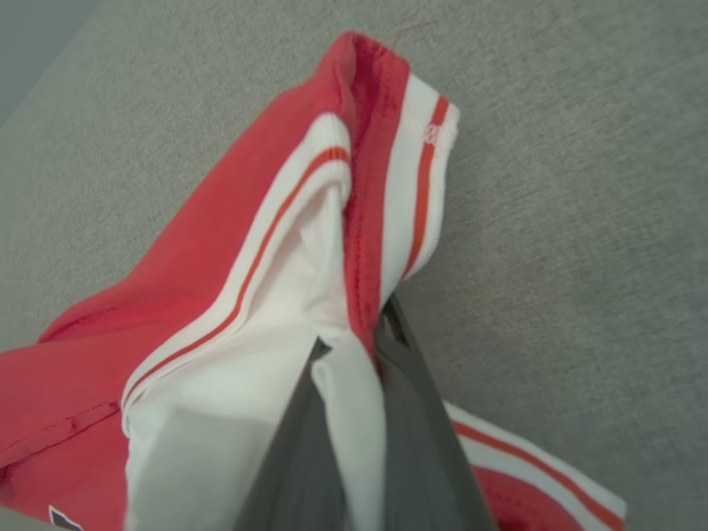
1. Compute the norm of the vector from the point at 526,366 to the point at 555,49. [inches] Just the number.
3.9
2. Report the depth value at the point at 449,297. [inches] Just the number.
4.7
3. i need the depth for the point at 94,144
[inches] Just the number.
7.9
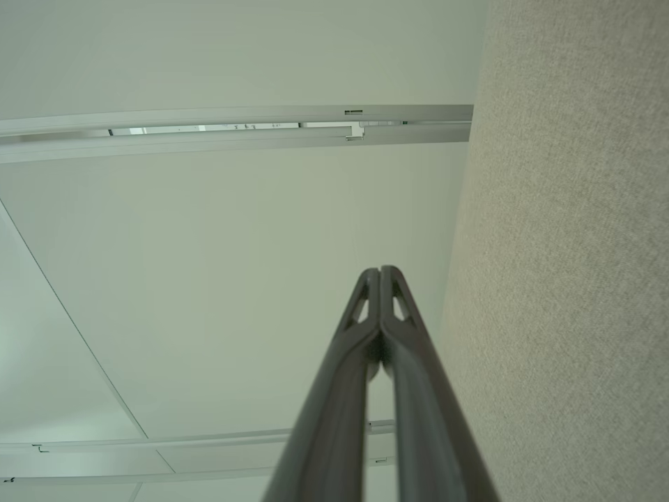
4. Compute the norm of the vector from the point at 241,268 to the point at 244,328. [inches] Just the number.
7.6
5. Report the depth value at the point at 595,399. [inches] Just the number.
6.5
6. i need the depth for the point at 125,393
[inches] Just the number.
42.3
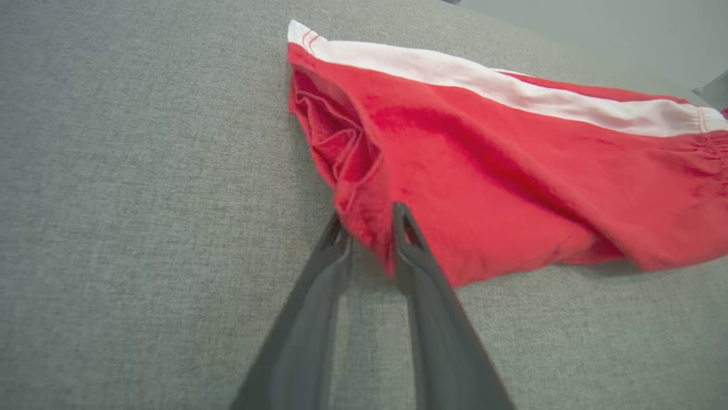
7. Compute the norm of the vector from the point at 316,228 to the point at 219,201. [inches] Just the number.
1.8
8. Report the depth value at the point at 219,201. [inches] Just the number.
4.8
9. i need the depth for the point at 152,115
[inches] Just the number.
5.2
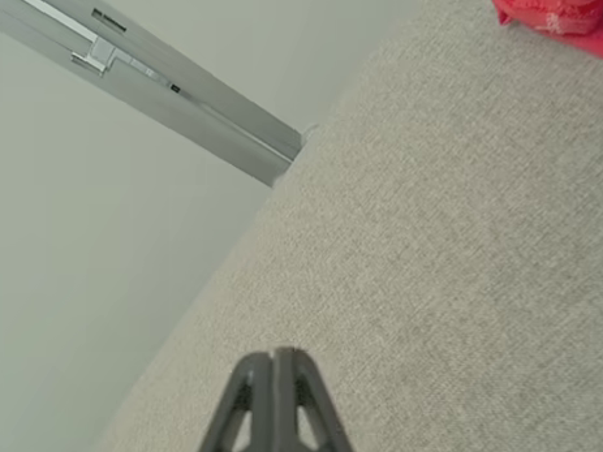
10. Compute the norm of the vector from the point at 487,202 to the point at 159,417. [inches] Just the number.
9.8
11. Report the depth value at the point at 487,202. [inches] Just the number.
9.3
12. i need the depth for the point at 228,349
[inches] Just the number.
13.5
